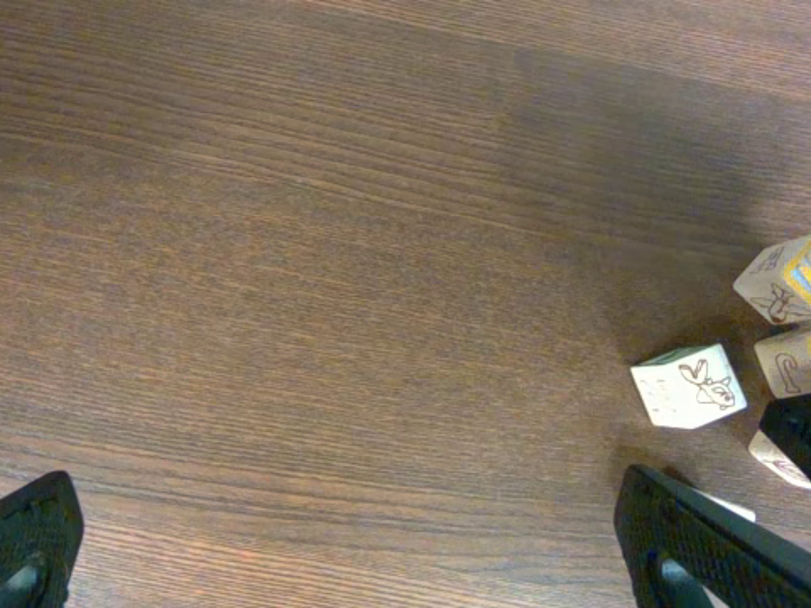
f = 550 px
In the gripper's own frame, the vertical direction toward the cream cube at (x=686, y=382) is down.
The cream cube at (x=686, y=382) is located 211 mm from the end effector's fingertips.
